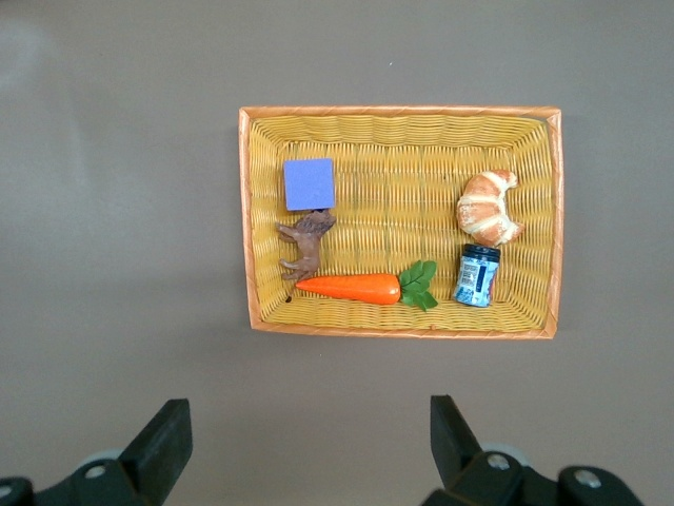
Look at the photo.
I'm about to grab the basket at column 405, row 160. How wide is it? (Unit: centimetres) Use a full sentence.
The real width of the basket at column 405, row 160 is roughly 39.5 cm.
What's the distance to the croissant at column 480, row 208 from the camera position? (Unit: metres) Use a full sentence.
The distance between the lens and the croissant at column 480, row 208 is 0.516 m.
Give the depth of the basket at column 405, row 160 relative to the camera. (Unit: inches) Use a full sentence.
Relative to the camera, the basket at column 405, row 160 sits at a depth of 21.9 in.
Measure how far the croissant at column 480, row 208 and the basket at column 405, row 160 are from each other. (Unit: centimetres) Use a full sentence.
The croissant at column 480, row 208 and the basket at column 405, row 160 are 12.0 cm apart.
